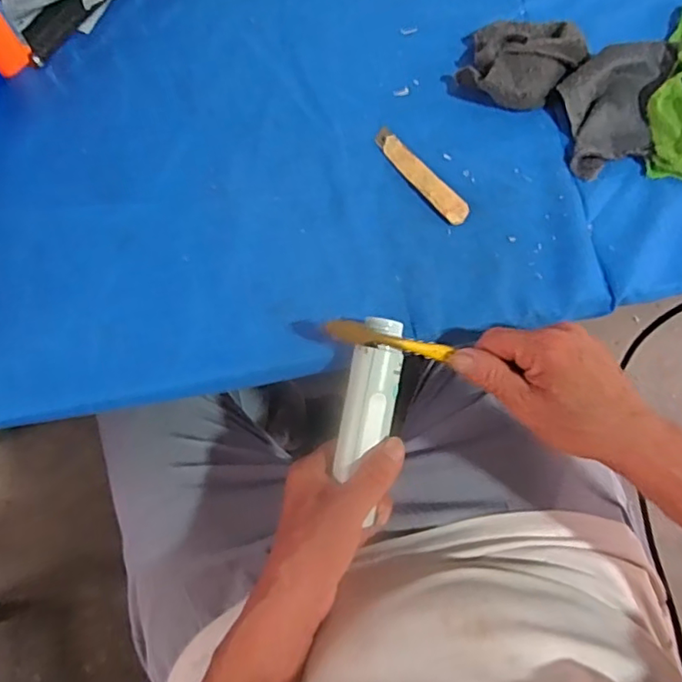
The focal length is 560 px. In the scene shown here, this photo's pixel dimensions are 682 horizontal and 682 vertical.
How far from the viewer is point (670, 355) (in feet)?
3.534

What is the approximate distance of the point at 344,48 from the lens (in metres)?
0.500

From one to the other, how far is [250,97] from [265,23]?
0.090 m

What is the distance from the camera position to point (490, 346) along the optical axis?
39.0 cm

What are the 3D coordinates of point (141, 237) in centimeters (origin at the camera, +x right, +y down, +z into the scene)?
(-15.9, -8.3, 43.0)

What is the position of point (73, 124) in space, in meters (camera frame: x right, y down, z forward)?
(-0.235, -0.191, 0.464)

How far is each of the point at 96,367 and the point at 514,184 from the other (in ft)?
1.196

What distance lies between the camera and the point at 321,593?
14.17 inches

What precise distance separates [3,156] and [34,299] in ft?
0.454

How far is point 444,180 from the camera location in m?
0.466

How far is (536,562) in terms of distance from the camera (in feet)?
1.386

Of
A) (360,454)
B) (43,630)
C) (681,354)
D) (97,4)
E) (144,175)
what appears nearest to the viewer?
(360,454)

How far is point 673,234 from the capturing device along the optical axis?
0.457 meters

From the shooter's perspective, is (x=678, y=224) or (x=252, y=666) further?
(x=678, y=224)

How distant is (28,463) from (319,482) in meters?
0.841

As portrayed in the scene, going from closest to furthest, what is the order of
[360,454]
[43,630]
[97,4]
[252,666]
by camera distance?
[252,666] → [360,454] → [97,4] → [43,630]

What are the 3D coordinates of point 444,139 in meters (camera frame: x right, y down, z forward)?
(0.090, -0.178, 0.478)

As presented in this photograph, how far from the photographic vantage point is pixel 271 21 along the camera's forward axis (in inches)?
19.93

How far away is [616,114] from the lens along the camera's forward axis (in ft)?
1.570

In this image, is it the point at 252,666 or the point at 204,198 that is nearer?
the point at 252,666

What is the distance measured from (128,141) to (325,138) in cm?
16.9

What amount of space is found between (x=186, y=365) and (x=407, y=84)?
31.7 centimetres

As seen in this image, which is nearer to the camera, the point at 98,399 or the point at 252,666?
the point at 252,666
